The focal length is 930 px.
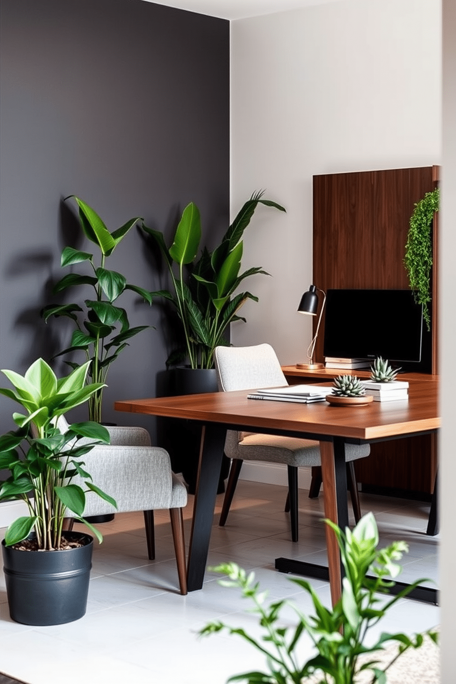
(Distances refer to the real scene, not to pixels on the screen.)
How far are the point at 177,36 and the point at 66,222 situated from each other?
5.02 feet

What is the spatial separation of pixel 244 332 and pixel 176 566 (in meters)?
2.56

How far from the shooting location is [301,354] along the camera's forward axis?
235 inches

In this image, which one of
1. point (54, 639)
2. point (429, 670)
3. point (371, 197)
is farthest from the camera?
point (371, 197)

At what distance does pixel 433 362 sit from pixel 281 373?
2.99 feet

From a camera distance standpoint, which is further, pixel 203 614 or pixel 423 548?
pixel 423 548

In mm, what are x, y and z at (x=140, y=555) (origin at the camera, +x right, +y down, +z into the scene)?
(-399, 980, 4270)

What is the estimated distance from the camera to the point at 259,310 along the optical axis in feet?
20.4

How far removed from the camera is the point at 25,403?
10.5 ft

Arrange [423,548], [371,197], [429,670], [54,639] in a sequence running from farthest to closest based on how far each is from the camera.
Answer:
[371,197] > [423,548] > [54,639] > [429,670]

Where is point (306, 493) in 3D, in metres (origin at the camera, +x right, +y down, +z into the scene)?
(0.49, 0.95, 5.82)

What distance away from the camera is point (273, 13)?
603 cm

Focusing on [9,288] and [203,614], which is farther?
[9,288]

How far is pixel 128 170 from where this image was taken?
5609mm

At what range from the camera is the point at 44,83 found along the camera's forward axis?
16.8ft

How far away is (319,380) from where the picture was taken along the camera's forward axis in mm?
5246

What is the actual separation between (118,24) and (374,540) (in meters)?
4.85

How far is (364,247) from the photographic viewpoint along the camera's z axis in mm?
5492

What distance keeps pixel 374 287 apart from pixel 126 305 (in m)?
1.48

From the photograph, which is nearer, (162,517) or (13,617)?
(13,617)

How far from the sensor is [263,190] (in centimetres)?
614

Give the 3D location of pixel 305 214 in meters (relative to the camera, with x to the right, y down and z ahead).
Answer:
(0.49, -0.81, 5.93)

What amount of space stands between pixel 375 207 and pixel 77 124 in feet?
5.83
